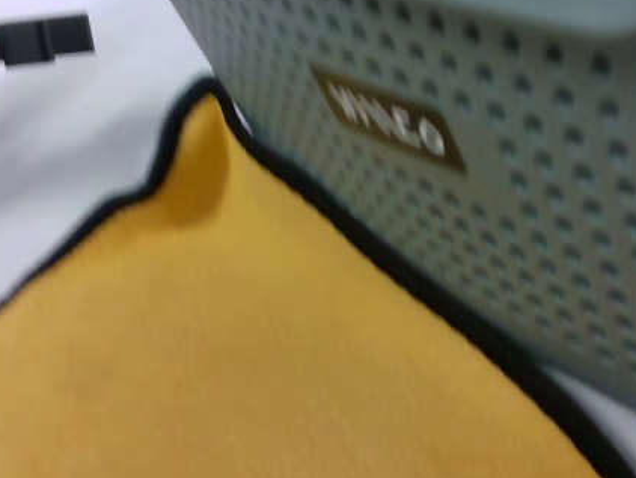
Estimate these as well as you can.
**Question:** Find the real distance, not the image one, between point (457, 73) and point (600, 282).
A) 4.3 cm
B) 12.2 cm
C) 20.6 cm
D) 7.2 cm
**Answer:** D

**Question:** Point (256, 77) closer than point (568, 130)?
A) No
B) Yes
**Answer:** A

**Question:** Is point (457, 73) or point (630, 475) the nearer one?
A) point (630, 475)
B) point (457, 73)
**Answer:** B

